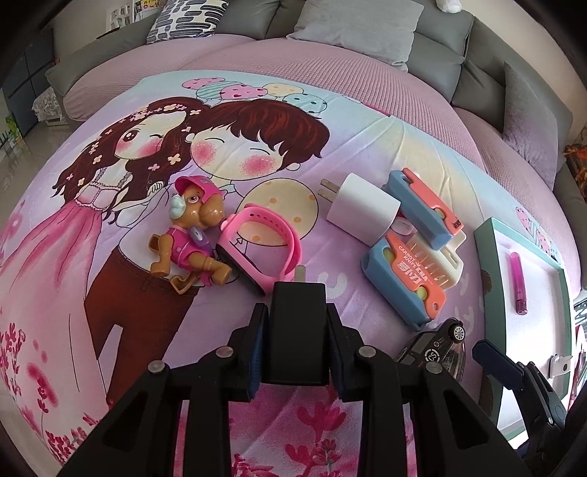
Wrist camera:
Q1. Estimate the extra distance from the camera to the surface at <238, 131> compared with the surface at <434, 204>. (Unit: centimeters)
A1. Around 5.6 cm.

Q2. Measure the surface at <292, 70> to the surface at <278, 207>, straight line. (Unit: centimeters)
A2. Around 35.1 cm.

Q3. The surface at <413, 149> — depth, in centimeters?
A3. Around 23.7 cm.

